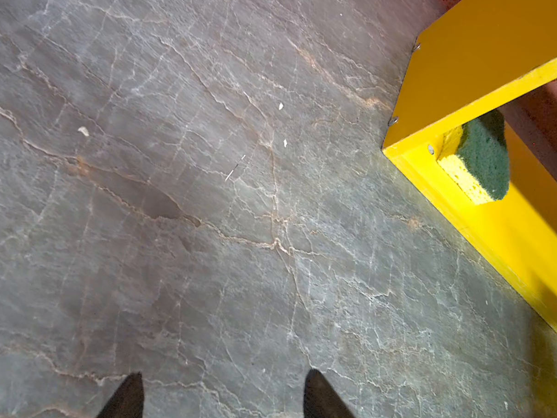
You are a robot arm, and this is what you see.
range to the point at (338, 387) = 207 millimeters
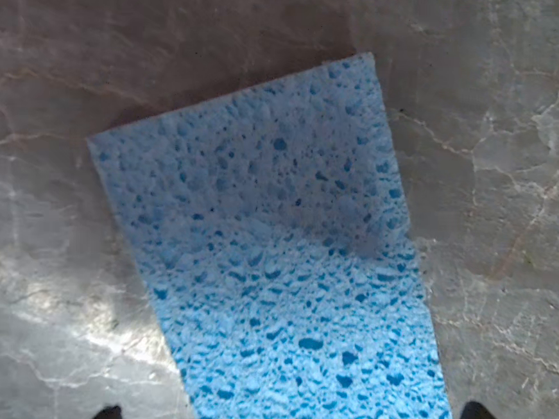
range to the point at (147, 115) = 120 millimeters
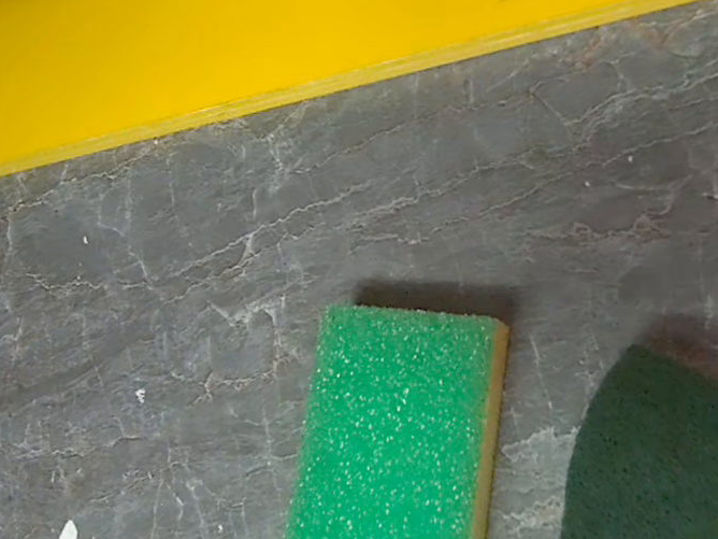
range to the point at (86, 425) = 339 millimeters
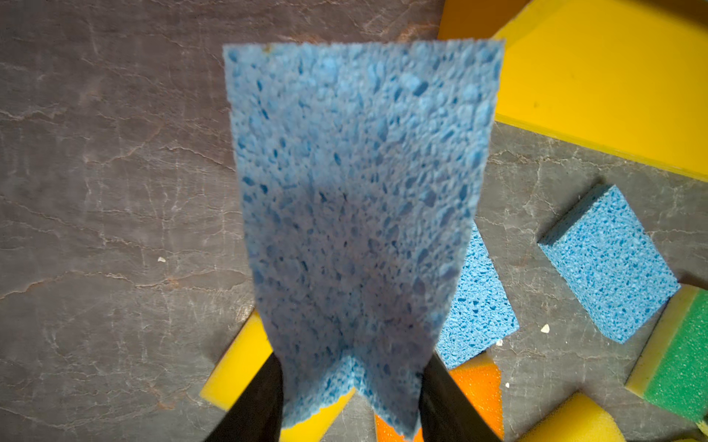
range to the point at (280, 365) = 85 millimeters
